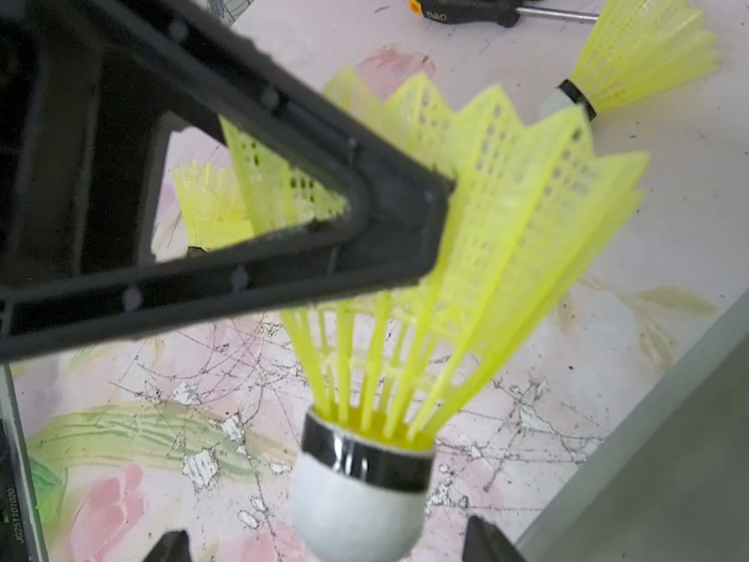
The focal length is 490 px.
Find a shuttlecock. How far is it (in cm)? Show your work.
Position in the image: (371, 435)
Edges: (402, 556), (494, 89)
Span in the image = √((494 − 402)² + (556 − 89)²) = 476 px
Physical span ≈ 7.7 cm
Distance = focal length × physical span ÷ span in the image = 490 × 7.7 ÷ 476 = 7.9 cm
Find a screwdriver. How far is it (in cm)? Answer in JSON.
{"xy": [444, 0], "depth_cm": 35.6}
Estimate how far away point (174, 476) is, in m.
0.315
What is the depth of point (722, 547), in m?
0.182
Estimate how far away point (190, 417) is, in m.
0.329
